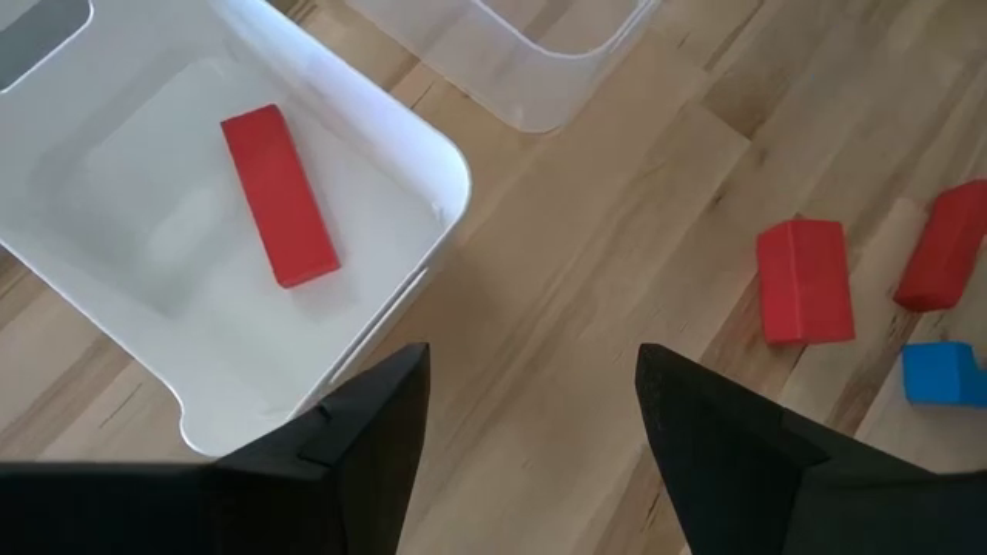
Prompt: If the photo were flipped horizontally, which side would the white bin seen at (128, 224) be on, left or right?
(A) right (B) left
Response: (A)

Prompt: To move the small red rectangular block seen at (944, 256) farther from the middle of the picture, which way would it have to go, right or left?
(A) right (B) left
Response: (A)

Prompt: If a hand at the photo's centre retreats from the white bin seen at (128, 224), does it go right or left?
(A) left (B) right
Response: (B)

